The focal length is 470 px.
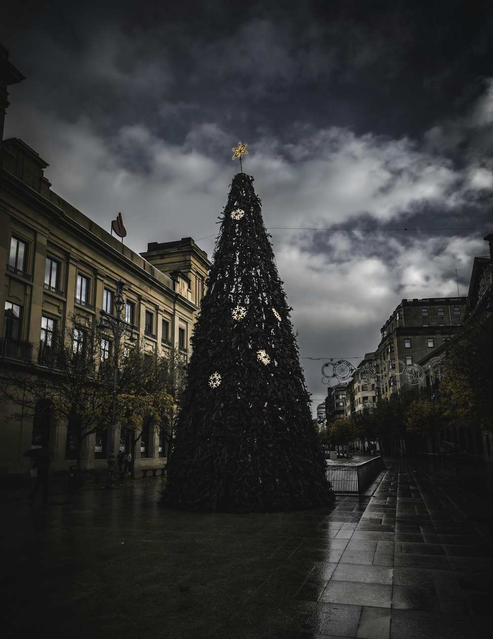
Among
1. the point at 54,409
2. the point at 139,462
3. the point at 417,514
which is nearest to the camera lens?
the point at 417,514

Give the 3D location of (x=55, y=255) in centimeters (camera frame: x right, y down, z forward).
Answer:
(-1268, -427, 3088)

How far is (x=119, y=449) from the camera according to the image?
35.9 metres

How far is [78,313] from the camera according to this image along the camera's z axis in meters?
31.0

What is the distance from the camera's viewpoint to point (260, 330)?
14539mm

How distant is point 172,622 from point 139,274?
37.0m

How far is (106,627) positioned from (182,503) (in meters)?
8.98

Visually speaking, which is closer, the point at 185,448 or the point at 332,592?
the point at 332,592

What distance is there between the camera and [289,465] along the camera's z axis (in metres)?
13.6

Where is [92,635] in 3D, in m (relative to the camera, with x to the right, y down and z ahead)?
(-1.63, 3.34, 4.92)

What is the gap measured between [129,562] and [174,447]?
262 inches

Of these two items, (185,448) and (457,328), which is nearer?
(185,448)

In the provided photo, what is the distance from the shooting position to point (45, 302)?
29.1m

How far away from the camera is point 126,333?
33844mm

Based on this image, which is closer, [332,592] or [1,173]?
[332,592]

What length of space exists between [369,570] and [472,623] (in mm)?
2243

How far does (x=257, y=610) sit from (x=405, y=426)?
5793cm

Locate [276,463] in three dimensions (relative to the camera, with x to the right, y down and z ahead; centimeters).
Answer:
(87, 418, 1352)

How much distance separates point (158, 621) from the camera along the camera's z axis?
5.29 m

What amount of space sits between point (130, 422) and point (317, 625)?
24.5 meters

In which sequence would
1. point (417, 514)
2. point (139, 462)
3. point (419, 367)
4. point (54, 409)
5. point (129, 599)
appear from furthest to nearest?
1. point (139, 462)
2. point (419, 367)
3. point (54, 409)
4. point (417, 514)
5. point (129, 599)

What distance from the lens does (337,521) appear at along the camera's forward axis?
38.2 ft

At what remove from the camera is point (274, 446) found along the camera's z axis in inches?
533
